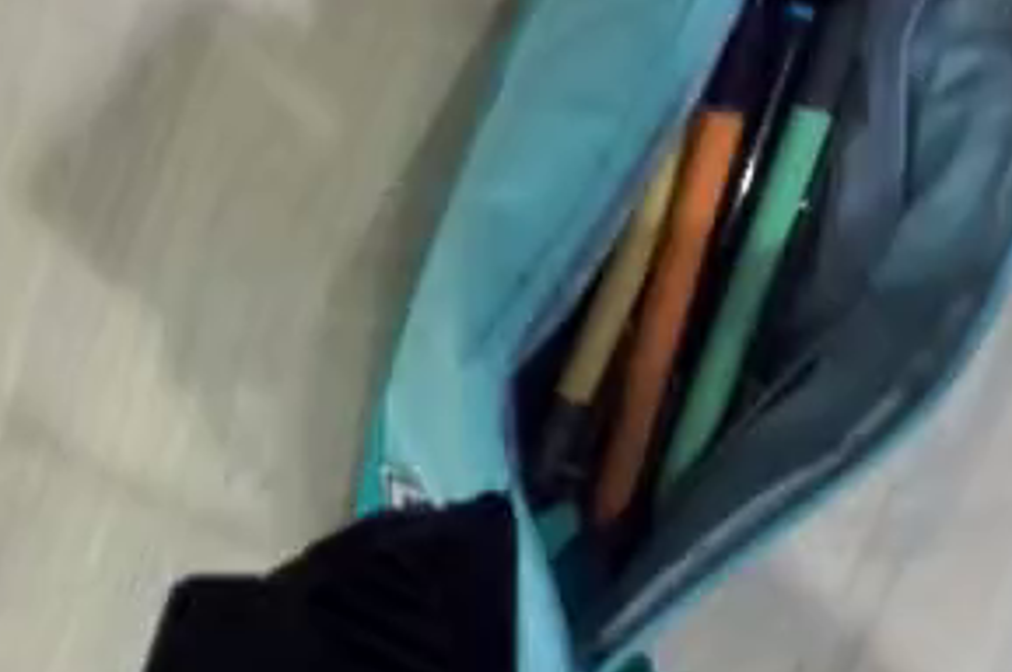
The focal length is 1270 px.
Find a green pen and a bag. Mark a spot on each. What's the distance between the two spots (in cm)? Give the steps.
Green pen: pixel (807, 124), depth ≈ 30.4 cm
Bag: pixel (957, 103), depth ≈ 28.8 cm
Gap in the image plane ≈ 3.0 cm
Depth gap = 30.4 - 28.8 = 1.6 cm
Distance = √(gap in the image plane² + depth gap²) = √(3.0² + 1.6²) = 3.4 cm
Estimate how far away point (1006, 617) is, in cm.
40.9
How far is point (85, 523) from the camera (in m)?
0.346
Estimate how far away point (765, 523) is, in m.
0.282
